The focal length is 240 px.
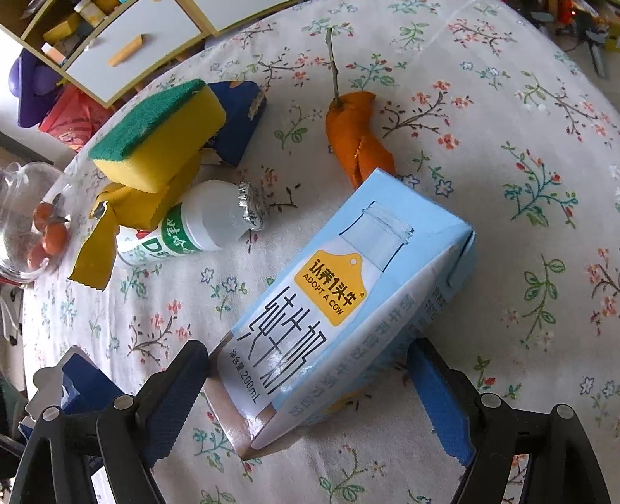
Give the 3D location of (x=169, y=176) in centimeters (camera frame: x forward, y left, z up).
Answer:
(11.7, 6.9, 4.2)

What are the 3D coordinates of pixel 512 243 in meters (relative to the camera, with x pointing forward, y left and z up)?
(0.110, -0.105, 0.009)

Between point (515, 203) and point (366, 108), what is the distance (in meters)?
0.100

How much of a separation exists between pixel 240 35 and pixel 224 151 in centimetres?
20.5

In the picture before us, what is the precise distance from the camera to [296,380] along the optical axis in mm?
86

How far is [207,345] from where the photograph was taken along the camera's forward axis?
0.153 m

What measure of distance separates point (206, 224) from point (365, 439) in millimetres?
134

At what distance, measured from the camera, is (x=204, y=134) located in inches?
4.87

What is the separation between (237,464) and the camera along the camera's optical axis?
12.8cm

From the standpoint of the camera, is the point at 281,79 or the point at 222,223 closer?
the point at 222,223

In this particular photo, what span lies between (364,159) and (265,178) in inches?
2.73

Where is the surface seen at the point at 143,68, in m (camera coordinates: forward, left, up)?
(0.490, 0.442, 0.518)

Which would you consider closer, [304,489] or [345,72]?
[304,489]

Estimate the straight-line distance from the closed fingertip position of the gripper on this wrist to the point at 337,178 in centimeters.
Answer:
8.7

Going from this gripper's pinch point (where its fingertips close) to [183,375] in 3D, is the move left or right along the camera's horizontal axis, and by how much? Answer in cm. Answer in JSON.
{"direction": "left", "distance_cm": 4.5}

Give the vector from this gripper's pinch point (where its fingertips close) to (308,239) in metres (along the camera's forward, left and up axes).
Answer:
(0.017, 0.001, 0.048)

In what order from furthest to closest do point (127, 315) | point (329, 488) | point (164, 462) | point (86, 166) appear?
point (86, 166), point (127, 315), point (164, 462), point (329, 488)

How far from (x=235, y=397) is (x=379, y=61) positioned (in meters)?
0.232

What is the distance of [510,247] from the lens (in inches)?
4.32

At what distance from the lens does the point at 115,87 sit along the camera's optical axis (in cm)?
50.6

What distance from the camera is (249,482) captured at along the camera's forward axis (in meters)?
0.123

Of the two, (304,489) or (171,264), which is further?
(171,264)

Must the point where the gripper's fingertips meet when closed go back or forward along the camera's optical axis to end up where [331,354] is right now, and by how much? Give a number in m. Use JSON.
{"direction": "back", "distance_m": 0.045}

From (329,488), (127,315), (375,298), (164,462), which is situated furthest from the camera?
(127,315)

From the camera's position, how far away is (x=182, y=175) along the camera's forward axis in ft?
0.436

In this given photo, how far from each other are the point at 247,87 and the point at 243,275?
0.127 meters

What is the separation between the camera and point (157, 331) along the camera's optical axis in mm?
165
